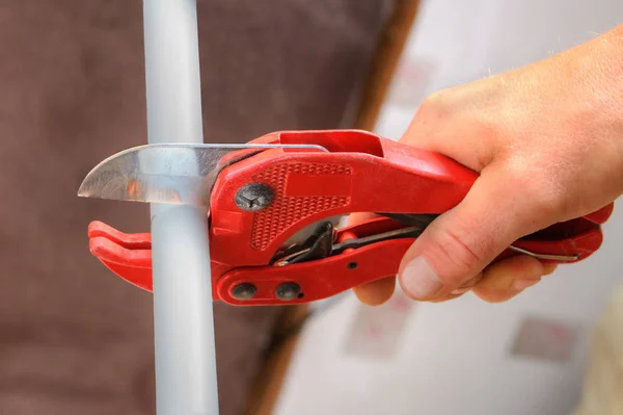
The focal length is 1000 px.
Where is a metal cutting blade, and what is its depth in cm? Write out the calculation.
Position in the image: (165, 172)
Opposite edges: (80, 186), (325, 149)
Span in the image = sqrt((325 - 80)^2 + (186 - 149)^2) = 248 px
Actual span ≈ 9.5 cm
Distance = focal length * actual span / span in the image = 1000 * 9.5 / 248 = 38.3 cm
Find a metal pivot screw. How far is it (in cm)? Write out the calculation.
Position in the image: (254, 197)
Opposite edges: (236, 201), (273, 193)
Span in the image = sqrt((273 - 236)^2 + (201 - 193)^2) = 38 px
Actual span ≈ 1.5 cm
Distance = focal length * actual span / span in the image = 1000 * 1.5 / 38 = 39.5 cm
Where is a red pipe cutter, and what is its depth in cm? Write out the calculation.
Position in the image: (299, 209)
Opposite edges: (79, 192), (606, 217)
Span in the image = sqrt((606 - 79)^2 + (217 - 192)^2) = 528 px
Actual span ≈ 21.5 cm
Distance = focal length * actual span / span in the image = 1000 * 21.5 / 528 = 40.7 cm
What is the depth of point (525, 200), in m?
0.408
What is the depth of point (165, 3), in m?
0.408
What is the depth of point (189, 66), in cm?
40.4
